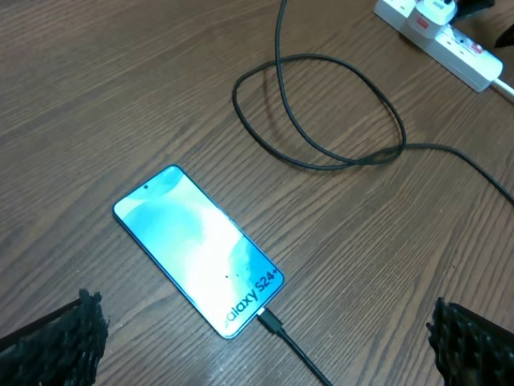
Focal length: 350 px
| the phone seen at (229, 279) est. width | 7.3 cm |
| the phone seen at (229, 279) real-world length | 15.6 cm |
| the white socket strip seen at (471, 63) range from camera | 48.7 cm |
